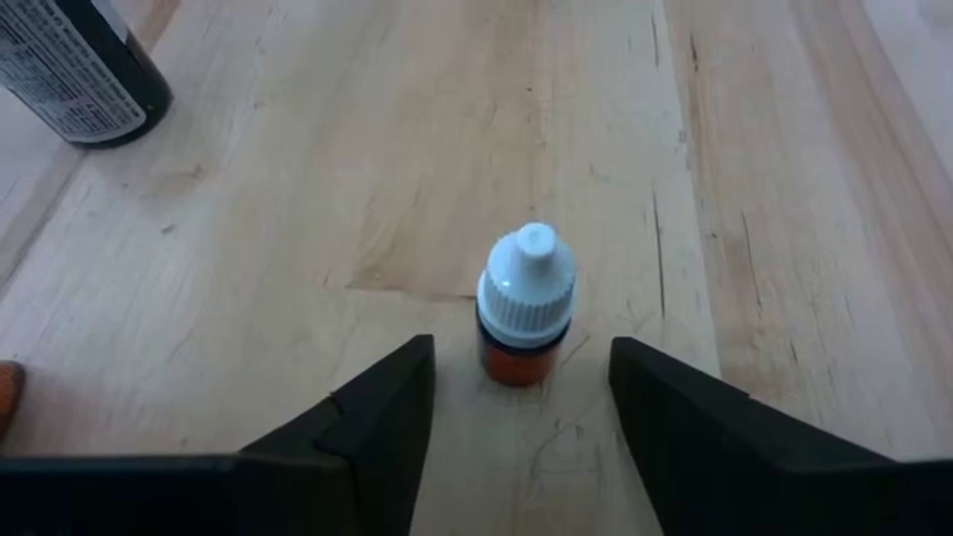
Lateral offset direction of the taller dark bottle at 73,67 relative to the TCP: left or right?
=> left
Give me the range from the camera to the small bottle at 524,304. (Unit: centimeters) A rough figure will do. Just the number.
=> 8
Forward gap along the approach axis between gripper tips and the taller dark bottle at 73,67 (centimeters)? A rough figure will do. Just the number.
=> 4
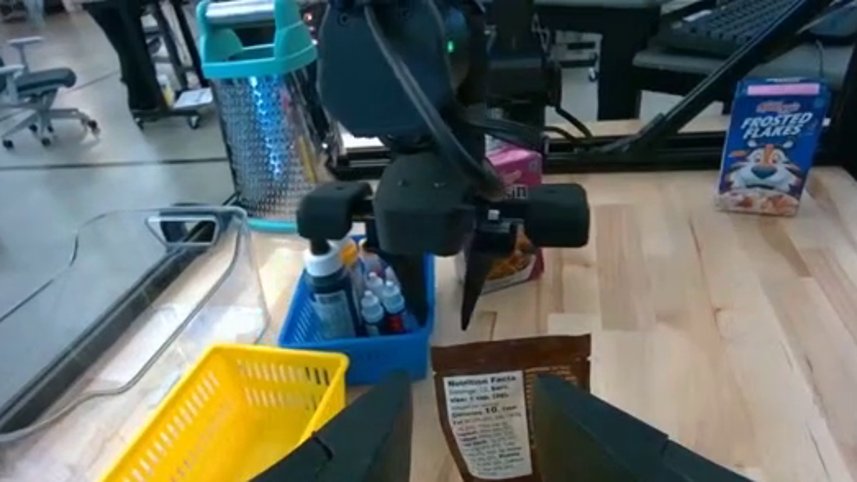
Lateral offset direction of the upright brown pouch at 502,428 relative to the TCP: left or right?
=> right
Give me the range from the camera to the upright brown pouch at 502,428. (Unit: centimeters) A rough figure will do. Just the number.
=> 28
